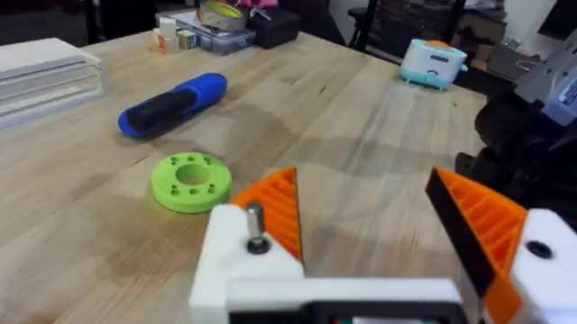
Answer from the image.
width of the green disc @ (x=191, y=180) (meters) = 0.086
